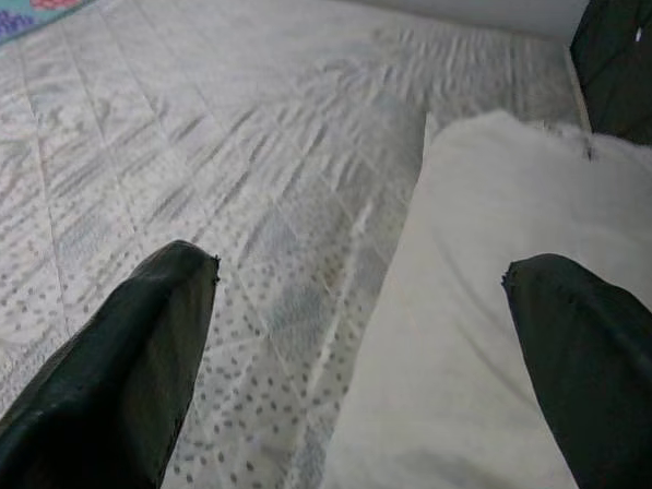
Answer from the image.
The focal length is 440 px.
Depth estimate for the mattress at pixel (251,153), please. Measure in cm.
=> About 73.3cm
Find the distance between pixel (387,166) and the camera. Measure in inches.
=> About 29.5in
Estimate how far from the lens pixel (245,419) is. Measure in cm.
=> About 42.9cm
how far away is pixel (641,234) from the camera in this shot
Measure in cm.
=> About 41.7cm
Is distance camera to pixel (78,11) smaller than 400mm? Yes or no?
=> No
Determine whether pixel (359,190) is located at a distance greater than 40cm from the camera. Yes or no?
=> Yes
